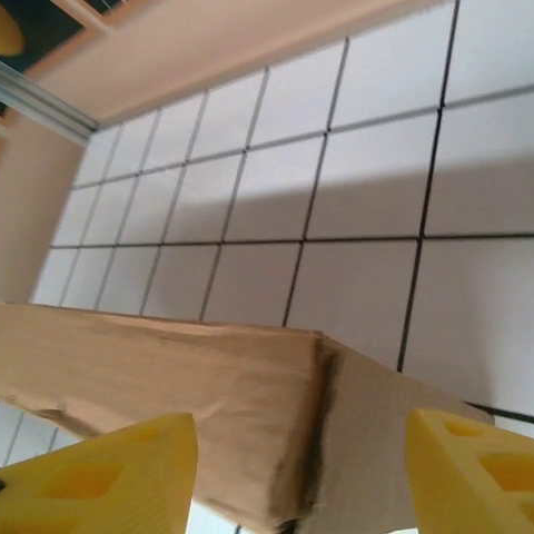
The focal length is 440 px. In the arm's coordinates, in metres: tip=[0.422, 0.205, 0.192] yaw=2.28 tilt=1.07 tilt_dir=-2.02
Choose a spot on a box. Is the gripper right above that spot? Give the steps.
Box: pixel (302, 417)
Going straight down, the gripper lands at: (510, 466)
Offset right in the picture ≈ -0.014 m
Offset up in the picture ≈ 0.007 m
Picture right, in the arm's axes = (cos(yaw), sin(yaw)) = (cos(2.28), sin(2.28)) = (-0.651, 0.759)
Picture up, in the arm's axes = (-sin(yaw), cos(yaw)) = (-0.759, -0.651)
Move = offset right × picture right + offset up × picture up = -0.014 × (-0.651, 0.759) + 0.007 × (-0.759, -0.651) = (0.004, -0.015) m
Target = tip + move = (0.422, 0.205) + (0.004, -0.015) = (0.426, 0.190) m
Distance to move = √(0.004² + (-0.015)²) = 0.016 m
Lined up (within 0.02 m)? 0.016 < 0.02, so yes
